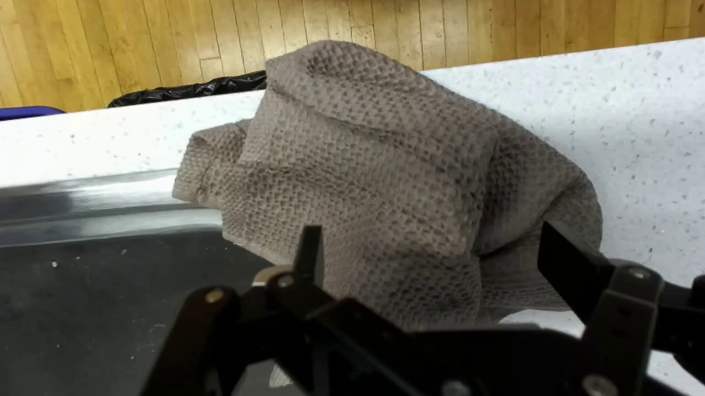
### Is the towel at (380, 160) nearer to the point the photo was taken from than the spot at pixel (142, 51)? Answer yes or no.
yes

